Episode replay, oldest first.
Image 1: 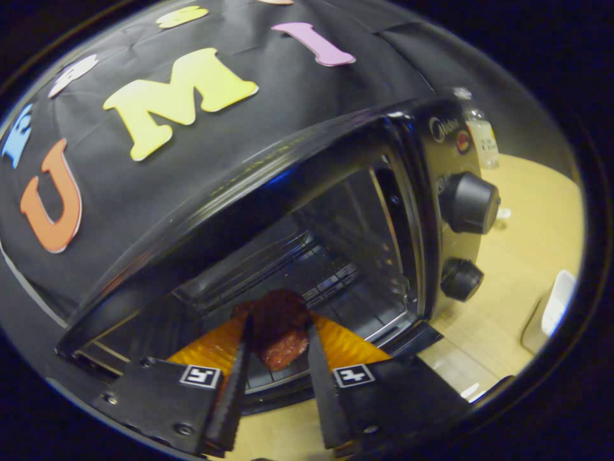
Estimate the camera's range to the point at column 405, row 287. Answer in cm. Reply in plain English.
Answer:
Judging by eye, the point at column 405, row 287 is 13.3 centimetres from the camera.
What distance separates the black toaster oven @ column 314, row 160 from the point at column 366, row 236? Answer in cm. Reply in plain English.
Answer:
The black toaster oven @ column 314, row 160 and the point at column 366, row 236 are 9.8 centimetres apart.
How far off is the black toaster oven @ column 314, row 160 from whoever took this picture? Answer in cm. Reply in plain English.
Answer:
The z-distance from the camera to the black toaster oven @ column 314, row 160 is 6.1 centimetres.
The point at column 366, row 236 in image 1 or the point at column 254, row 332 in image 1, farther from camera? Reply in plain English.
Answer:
Given the point at column 366, row 236 in image 1 and the point at column 254, row 332 in image 1, the farther one from the lens is the point at column 366, row 236 in image 1.
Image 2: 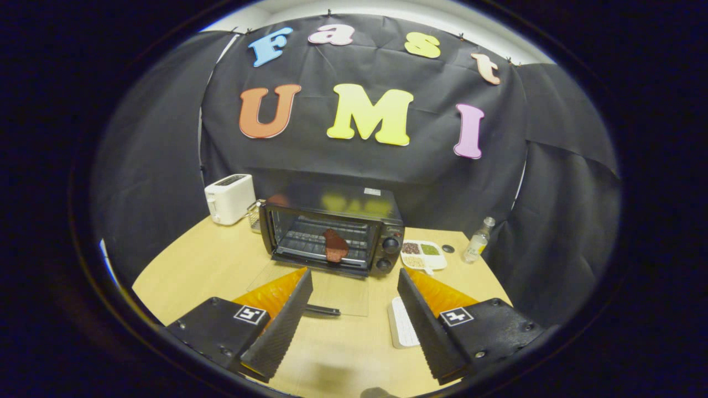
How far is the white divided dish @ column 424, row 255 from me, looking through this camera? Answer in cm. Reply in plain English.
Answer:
Looking through the camera, the white divided dish @ column 424, row 255 is about 53.4 centimetres away.
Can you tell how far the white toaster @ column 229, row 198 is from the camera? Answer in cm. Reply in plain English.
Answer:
From the lens, the white toaster @ column 229, row 198 is about 51.7 centimetres away.
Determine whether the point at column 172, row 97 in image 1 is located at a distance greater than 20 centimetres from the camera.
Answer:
Yes.
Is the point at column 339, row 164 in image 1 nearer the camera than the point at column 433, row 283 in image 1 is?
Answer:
Yes.
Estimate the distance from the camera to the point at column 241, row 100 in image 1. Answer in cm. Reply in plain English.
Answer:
The camera sees the point at column 241, row 100 in image 1 at a depth of 39.4 centimetres.
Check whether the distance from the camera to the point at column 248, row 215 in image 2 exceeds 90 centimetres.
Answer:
No.
